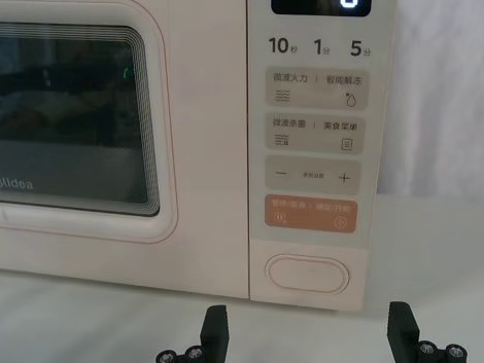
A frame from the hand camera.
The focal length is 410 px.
Q1. For this image, determine the depth of the orange key strip.
A1. Approximately 25.9 cm

Q2. What is the direct line distance between the orange key strip @ column 312, row 214 and the oval cream button @ column 308, row 274?
A2. Approximately 4.6 cm

Q3. How long is the oval cream button in actual size?
A3. Approximately 5.8 cm

